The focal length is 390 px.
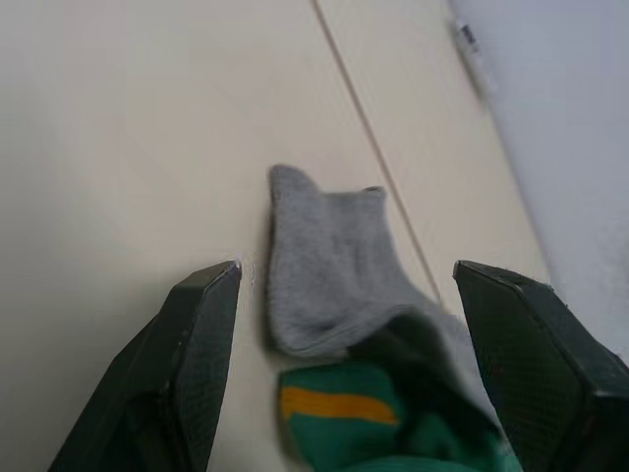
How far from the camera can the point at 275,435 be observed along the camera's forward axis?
0.115 meters

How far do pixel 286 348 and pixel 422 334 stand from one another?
0.155 feet

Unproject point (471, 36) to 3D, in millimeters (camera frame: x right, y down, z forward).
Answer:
(217, -270, 538)

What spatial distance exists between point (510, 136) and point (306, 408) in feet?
1.972

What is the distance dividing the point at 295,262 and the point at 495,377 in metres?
0.071

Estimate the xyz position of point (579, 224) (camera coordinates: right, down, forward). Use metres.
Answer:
(0.397, -0.009, 0.578)

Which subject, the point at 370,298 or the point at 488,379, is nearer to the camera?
the point at 488,379

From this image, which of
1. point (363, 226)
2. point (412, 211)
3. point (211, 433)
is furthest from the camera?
point (412, 211)

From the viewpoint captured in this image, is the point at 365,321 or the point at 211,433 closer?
the point at 211,433

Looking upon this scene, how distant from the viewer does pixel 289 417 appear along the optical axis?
107mm

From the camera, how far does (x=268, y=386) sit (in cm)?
11.0

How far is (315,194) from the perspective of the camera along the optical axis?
0.150 m

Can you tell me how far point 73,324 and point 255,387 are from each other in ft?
0.176

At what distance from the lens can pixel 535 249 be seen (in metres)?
0.568

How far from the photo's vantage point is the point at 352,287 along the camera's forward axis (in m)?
0.132

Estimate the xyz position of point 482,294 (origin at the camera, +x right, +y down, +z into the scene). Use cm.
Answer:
(3.7, 1.4, 8.5)

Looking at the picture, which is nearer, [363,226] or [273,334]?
[273,334]

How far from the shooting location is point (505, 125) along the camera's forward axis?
1.929 ft

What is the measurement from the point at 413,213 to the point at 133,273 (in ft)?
0.630

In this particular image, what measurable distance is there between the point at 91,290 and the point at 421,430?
106mm

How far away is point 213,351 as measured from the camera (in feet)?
0.241

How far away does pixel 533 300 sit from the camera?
0.069 m

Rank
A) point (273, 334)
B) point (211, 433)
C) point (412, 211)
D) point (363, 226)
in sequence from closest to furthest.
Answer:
1. point (211, 433)
2. point (273, 334)
3. point (363, 226)
4. point (412, 211)
